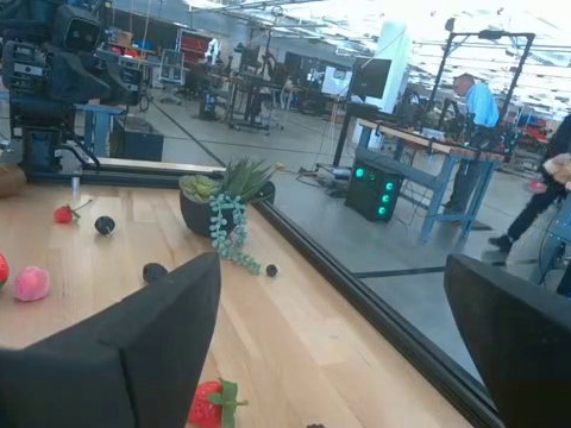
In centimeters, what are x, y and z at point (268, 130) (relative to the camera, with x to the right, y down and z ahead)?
(-19.2, -94.8, 437.1)

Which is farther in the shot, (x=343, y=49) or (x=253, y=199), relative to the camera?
(x=343, y=49)

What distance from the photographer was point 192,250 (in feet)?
1.71

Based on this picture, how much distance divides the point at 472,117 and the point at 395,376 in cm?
291.5

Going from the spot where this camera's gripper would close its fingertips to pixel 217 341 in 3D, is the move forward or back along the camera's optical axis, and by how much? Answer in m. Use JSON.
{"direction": "forward", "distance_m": 0.250}

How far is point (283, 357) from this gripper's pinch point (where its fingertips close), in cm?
27.3

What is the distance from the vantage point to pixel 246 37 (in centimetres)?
416.4

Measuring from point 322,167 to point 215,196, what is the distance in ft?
11.19

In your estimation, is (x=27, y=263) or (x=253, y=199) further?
(x=253, y=199)

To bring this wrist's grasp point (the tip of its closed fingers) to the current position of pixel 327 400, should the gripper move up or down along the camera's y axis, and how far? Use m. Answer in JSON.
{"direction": "down", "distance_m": 0.135}

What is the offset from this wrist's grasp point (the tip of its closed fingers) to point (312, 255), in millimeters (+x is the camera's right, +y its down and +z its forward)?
(27, 41, 451)

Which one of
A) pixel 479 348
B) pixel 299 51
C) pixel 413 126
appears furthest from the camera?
pixel 299 51

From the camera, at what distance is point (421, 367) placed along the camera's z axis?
37.4 centimetres

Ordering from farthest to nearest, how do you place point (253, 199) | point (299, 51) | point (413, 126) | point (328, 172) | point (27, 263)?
point (299, 51) > point (328, 172) > point (413, 126) > point (253, 199) > point (27, 263)

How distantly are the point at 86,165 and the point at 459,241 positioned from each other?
310.0 centimetres

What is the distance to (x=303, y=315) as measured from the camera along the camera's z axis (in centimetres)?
42.7

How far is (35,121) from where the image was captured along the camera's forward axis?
0.61 meters

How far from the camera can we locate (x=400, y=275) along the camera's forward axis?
7.849 feet

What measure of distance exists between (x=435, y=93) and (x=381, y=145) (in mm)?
642

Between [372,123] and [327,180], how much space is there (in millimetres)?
810

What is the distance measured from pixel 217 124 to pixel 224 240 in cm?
393.0

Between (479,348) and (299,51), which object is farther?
(299,51)

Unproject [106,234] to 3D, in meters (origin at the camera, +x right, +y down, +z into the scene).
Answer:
(-0.236, 0.027, 0.510)

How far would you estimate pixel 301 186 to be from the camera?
381.8cm

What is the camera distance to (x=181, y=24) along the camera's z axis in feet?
13.31

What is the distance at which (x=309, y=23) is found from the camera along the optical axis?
162.21 inches

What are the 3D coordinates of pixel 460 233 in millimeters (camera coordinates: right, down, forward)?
(1549, 173, 3389)
